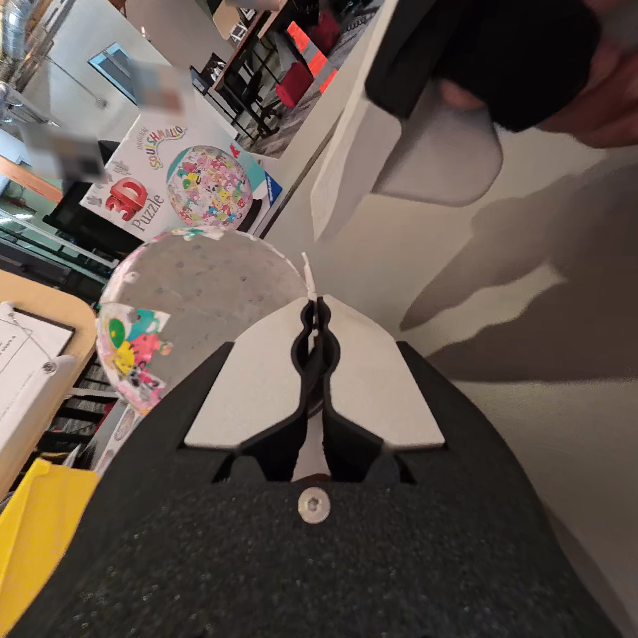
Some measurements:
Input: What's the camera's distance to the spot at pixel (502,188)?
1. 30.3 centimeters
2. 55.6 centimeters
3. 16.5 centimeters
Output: 3
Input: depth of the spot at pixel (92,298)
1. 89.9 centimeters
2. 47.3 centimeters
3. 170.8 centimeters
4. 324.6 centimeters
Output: 3
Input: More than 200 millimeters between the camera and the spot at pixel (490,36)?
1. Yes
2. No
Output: 2
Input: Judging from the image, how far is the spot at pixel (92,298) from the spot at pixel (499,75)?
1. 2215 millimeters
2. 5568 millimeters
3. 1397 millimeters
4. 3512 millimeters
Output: 1
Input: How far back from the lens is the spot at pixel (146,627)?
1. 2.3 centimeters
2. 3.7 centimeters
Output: 2
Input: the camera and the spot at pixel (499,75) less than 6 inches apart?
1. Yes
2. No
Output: 1
